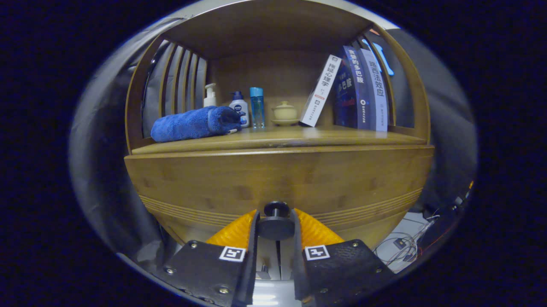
<question>Find out if the drawer at <277, 179> is farther than 9 centimeters from the camera
1. Yes
2. No</question>
<answer>1</answer>
<question>What distance is the lidded cup at <285, 111> from the camera at?
1. 36.5 centimeters
2. 67.2 centimeters</question>
<answer>1</answer>
<question>Say whether the point at <251, 181> sits closer to the lens than the rolled blue towel at <192, 123> does.
1. Yes
2. No</question>
<answer>1</answer>
<question>Is the dark round knob at <275, 226> nearer than 5.1 centimeters to the camera or not?
1. Yes
2. No</question>
<answer>2</answer>
<question>Is the separation between the point at <324, 204> and the camera under 20 centimeters?
1. Yes
2. No</question>
<answer>1</answer>
<question>I'm checking: the point at <252, 160> further than 7 centimeters from the camera?
1. No
2. Yes</question>
<answer>2</answer>
